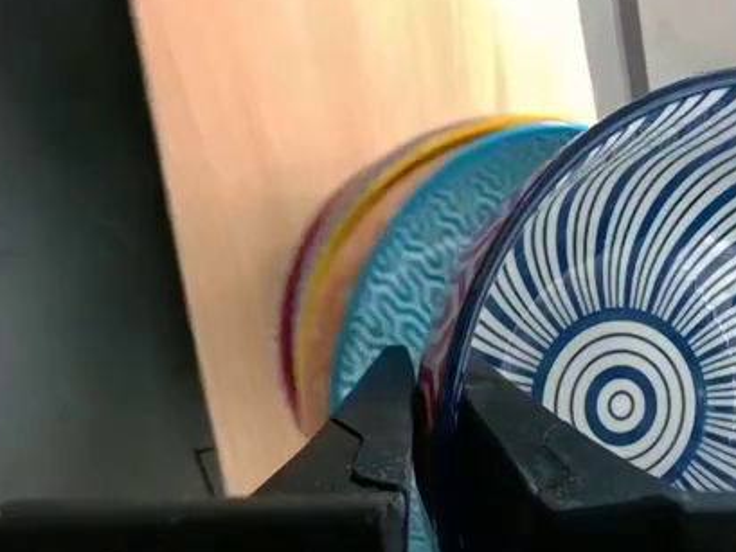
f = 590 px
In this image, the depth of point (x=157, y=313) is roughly 0.35 metres.
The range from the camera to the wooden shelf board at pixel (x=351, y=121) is 0.23 metres.
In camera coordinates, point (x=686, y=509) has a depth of 0.03 metres.
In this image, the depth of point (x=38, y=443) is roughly 0.32 metres.
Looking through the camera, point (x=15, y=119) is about 0.32 metres away.
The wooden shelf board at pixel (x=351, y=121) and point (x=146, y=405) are 0.21 metres apart.
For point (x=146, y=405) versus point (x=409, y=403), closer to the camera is point (x=409, y=403).
